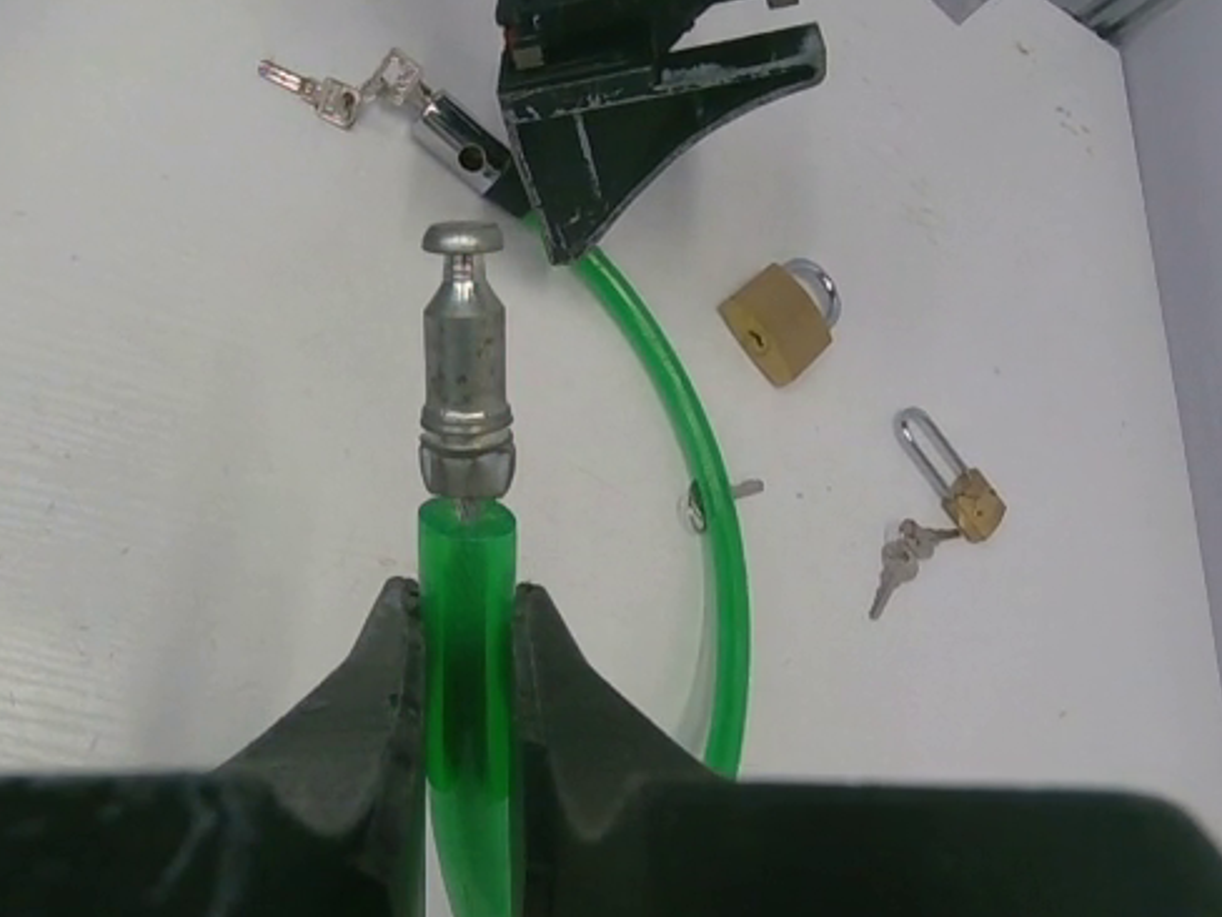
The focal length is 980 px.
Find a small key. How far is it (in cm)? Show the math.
Pixel: (334, 98)
Edge pixels: (259, 69), (358, 112)
Apparent size = sqrt((358 - 259)**2 + (112 - 69)**2) = 108 px
Physical size ~ 4.1 cm
Distance from the camera = focal length * physical size / apparent size = 980 * 4.1 / 108 = 37.2 cm
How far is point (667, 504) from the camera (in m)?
0.404
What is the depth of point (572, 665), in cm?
10.9
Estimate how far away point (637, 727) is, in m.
0.092
